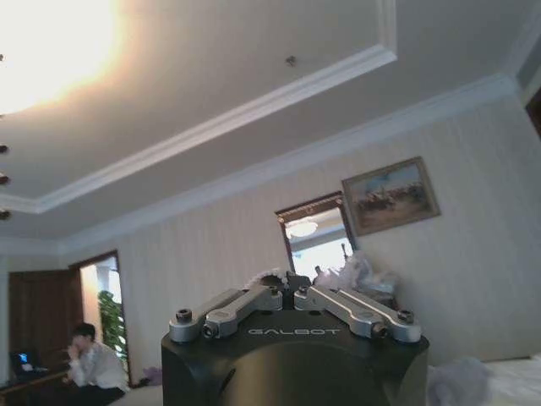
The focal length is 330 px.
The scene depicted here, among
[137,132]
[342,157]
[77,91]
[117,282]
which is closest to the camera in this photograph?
[77,91]

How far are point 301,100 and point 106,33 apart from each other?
1.469 metres

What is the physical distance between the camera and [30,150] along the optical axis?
2.665m

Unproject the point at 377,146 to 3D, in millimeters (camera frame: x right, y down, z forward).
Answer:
(1121, -594, 3339)

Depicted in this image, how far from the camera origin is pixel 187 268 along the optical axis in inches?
153.83

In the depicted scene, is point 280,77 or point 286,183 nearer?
point 280,77

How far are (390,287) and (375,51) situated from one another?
1827mm

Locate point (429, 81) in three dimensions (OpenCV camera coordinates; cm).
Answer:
(143.0, -108.6, 287.3)

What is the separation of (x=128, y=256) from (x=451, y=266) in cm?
368.9

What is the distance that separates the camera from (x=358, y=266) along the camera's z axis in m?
2.800

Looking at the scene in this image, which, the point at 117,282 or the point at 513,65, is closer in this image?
the point at 513,65

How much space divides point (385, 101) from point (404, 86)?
22.2cm

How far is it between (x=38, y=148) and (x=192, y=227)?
5.845ft

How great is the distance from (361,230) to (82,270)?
3.714m

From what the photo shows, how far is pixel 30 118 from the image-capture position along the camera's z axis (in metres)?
2.319

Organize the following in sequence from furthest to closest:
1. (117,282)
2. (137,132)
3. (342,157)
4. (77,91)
1. (117,282)
2. (342,157)
3. (137,132)
4. (77,91)

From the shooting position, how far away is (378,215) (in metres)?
3.216

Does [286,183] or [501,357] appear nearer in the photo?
[501,357]

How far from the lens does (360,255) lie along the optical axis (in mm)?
2987

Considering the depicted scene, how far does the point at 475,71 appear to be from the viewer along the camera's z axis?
2.876 metres

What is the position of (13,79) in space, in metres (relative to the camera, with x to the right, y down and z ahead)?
(-1.247, -0.624, 1.613)

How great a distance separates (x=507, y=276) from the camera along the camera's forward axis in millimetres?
2733

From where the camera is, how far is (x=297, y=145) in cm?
349.2
